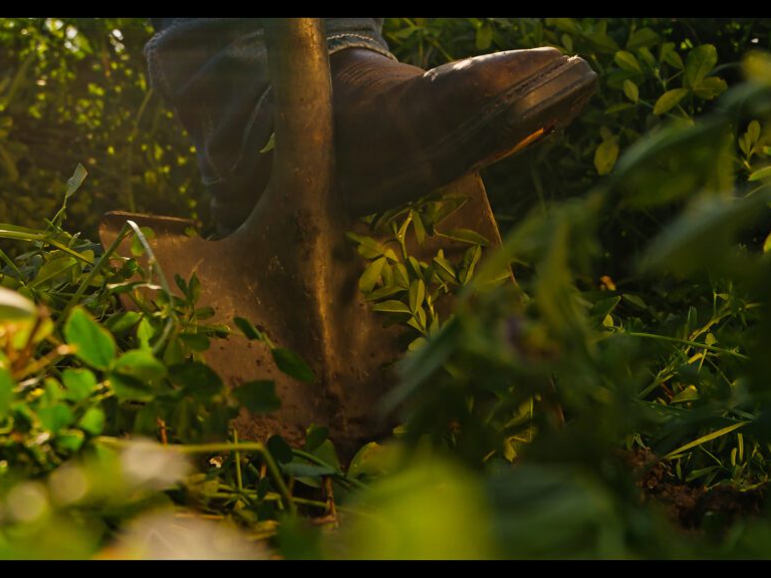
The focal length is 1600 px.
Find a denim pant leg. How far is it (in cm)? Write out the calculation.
Position in the image: (233, 90)
Edge pixels: (187, 131), (380, 18)
Apparent span = sqrt((380 - 187)^2 + (131 - 18)^2) = 224 px
Physical span: about 15.4 cm
Distance from the camera = focal length * physical span / apparent span = 1600 * 15.4 / 224 = 110.0 cm
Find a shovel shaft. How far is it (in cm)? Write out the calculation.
Position in the image: (300, 119)
Edge pixels: (296, 18), (304, 214)
Apparent span = sqrt((304 - 296)^2 + (214 - 18)^2) = 196 px
Physical span: about 11.5 cm
Distance from the camera = focal length * physical span / apparent span = 1600 * 11.5 / 196 = 93.9 cm
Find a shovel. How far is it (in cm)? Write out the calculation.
Position in the image: (300, 265)
Edge pixels: (288, 18), (340, 457)
Apparent span = sqrt((340 - 288)^2 + (457 - 18)^2) = 442 px
Physical span: about 25.9 cm
Distance from the camera = focal length * physical span / apparent span = 1600 * 25.9 / 442 = 93.8 cm
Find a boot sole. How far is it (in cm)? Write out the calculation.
Position in the image: (491, 132)
Edge pixels: (354, 211), (595, 73)
Apparent span = sqrt((595 - 354)^2 + (211 - 73)^2) = 278 px
Physical span: about 15.4 cm
Distance from the camera = focal length * physical span / apparent span = 1600 * 15.4 / 278 = 88.6 cm
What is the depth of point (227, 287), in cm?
94.4
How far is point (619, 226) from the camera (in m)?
1.207
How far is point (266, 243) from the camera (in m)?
0.952
